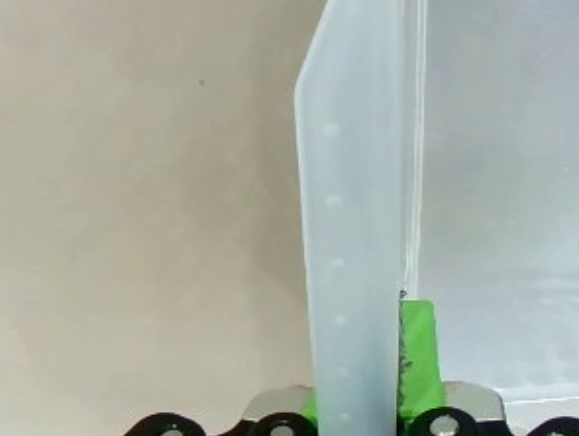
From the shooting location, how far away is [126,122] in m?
0.177

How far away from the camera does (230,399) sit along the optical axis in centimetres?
22.9

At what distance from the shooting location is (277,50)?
0.536ft

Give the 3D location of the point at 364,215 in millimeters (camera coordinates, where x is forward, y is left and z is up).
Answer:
(107, -11, 0)

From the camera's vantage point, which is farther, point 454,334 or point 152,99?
point 454,334

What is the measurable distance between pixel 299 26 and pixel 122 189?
0.217 feet

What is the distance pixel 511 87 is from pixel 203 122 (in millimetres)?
83

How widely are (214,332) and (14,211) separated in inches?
2.72

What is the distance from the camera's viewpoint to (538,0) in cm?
17.3

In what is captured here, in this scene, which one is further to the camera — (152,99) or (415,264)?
(415,264)

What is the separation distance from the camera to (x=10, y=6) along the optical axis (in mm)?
163

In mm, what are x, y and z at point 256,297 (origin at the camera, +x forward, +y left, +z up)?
(204, 10, -23)

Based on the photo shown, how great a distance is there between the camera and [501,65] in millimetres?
181

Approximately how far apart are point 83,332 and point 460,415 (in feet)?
0.462

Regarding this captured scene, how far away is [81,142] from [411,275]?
102 millimetres

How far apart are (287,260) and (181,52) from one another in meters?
0.065

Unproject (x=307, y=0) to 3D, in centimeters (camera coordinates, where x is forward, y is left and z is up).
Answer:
(15.6, -0.4, 4.9)

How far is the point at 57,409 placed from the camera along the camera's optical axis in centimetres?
24.1

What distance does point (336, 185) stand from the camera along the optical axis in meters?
0.103

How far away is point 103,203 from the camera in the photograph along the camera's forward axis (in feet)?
0.629
